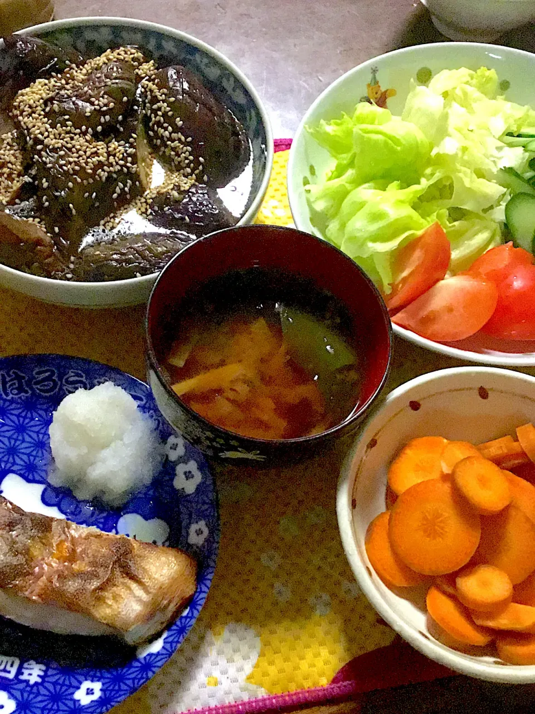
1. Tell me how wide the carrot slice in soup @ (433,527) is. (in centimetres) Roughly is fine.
4 cm
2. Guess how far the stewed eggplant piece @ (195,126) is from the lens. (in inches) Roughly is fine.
19 in
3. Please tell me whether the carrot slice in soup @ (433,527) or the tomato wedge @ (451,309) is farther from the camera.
the tomato wedge
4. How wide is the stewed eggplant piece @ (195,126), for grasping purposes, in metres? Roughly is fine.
0.05 m
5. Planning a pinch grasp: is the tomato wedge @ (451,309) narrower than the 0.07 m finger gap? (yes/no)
yes
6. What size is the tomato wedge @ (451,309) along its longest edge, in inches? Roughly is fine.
2 in
